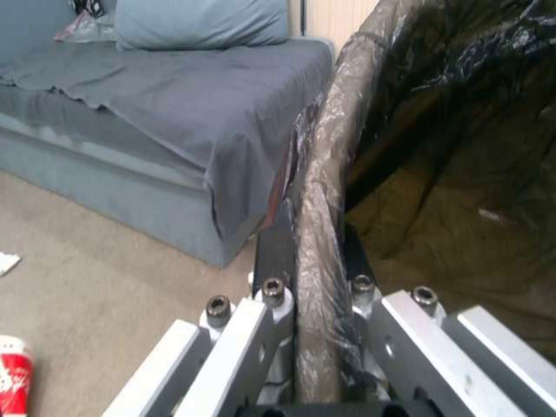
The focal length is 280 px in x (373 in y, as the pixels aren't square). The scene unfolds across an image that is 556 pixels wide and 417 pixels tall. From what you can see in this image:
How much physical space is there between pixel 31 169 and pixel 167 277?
0.668 metres

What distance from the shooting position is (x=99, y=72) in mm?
824

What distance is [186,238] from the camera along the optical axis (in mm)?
720

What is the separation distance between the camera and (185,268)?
2.353 ft

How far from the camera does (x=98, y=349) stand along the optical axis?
547mm

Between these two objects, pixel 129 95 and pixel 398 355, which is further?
pixel 129 95

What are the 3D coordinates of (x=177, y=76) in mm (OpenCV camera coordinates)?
(-269, -275, 771)

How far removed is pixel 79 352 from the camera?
0.543 metres

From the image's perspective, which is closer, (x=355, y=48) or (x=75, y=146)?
(x=355, y=48)

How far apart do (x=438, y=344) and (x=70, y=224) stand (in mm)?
991

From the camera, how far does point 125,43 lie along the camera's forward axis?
1.032 meters

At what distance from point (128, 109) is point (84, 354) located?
0.378 meters

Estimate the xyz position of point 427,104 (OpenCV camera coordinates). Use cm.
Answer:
(8.8, -4.8, 16.8)

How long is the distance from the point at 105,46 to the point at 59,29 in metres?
0.365

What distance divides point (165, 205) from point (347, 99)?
2.114ft

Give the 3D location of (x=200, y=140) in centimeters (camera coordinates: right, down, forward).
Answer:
(-14.4, -10.1, 53.9)

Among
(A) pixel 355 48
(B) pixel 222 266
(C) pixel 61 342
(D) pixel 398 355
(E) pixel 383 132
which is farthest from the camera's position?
(B) pixel 222 266

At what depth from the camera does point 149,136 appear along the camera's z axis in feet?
1.937

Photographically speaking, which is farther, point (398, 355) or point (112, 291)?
point (112, 291)

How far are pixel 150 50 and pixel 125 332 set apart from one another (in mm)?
779

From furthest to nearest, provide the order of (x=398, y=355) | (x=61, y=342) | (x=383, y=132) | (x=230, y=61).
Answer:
(x=230, y=61) > (x=61, y=342) > (x=383, y=132) > (x=398, y=355)

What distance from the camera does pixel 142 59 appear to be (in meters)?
0.927

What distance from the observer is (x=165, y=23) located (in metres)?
0.983
